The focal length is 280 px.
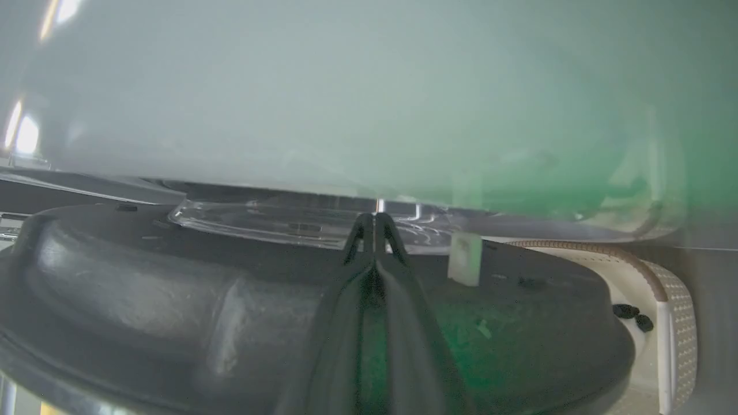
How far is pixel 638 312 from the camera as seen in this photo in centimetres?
34.9

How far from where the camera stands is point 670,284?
27.7cm
